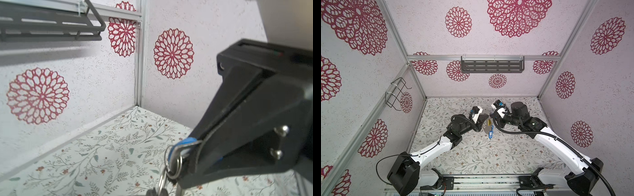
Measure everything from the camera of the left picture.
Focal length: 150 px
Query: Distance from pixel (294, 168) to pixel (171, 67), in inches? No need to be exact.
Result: about 26 in
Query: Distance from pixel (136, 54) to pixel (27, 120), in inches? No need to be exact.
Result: about 21 in
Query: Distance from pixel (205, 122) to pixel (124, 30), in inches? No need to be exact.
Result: about 27 in
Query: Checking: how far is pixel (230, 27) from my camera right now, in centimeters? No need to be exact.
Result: about 57 cm
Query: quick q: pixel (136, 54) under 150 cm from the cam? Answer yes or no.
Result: yes
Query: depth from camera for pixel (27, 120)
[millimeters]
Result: about 460 mm
